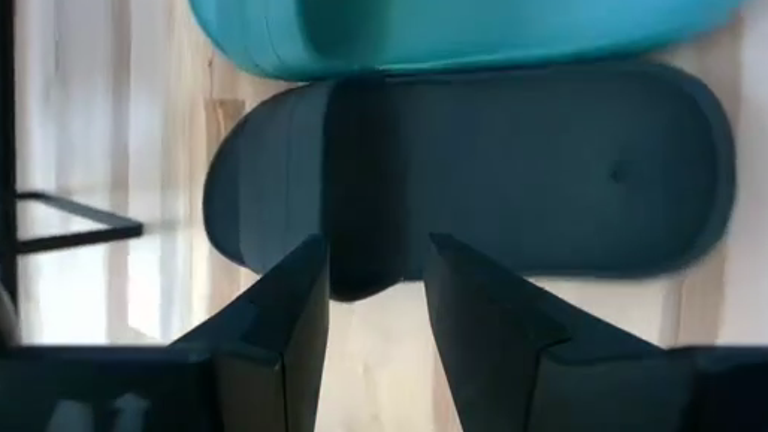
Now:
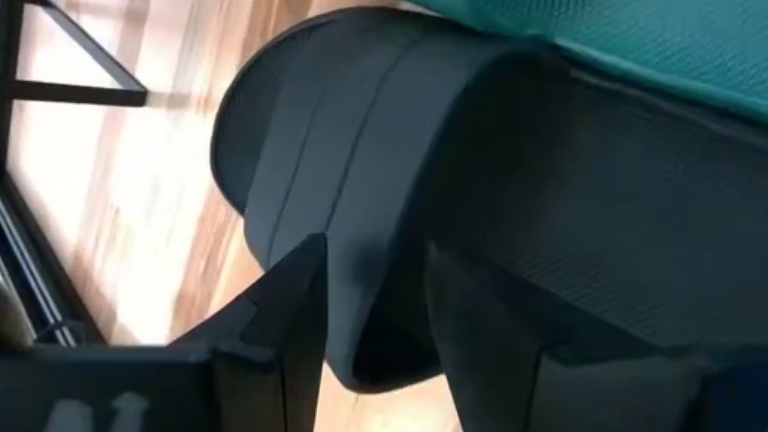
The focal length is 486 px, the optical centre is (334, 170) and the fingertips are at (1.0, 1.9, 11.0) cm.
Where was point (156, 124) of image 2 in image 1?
[154, 249]
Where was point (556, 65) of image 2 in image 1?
[375, 77]
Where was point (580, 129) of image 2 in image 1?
[405, 108]
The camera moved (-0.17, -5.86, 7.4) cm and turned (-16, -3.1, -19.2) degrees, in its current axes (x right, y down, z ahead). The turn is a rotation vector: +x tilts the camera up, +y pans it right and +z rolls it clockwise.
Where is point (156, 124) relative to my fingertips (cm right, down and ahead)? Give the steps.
Same point in image 1: (154, 249)
Lens distortion: small
With the camera's turn undone = (154, 249) rotated by (16, 3.1, 19.2) degrees = (188, 56)
Disparity in y = 56 - 124 = -68 px
Pixels from centre = 56 - 170 = -114 px
Depth = (focal length × move down - pixels from centre × move ahead) / disparity = (486 × (-5.86) - (-114) × 7.4) / (-68) = (-2847.96 - (-843.6)) / (-68) = -2004.36 / (-68) = 29.5 cm
Right of the camera ≈ -11.0 cm
Down from the camera ≈ -2.8 cm
From the fingertips = (right, down, depth) - fingertips = (-11.0, -2.8, 29.5) - (1.0, 1.9, 11.0) = (-12.0, -4.7, 18.5) cm
Between the fingers? no
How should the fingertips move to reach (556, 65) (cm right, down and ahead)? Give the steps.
Same point in image 1: (375, 77)
Lens distortion: small
With the camera's turn undone = (375, 77) rotated by (16, 3.1, 19.2) degrees = (462, -48)
Disparity in y = -48 - 65 = -113 px
Pixels from centre = -48 - 170 = -218 px
Depth = (focal length × move down - pixels from centre × move ahead) / disparity = (486 × (-5.86) - (-218) × 7.4) / (-113) = (-2847.96 - (-1613.2)) / (-113) = -1234.76 / (-113) = 10.9 cm
Right of the camera = (x - centre x) × depth / focal length = (556 - 334) × 10.9 / 486 = 5.0 cm
Down from the camera = (y - centre y) × depth / focal length = (65 - 170) × 10.9 / 486 = -2.4 cm
From the fingertips = (right, down, depth) - fingertips = (5.0, -2.4, 10.9) - (1.0, 1.9, 11.0) = (4.0, -4.3, -0.1) cm
Between the fingers? no
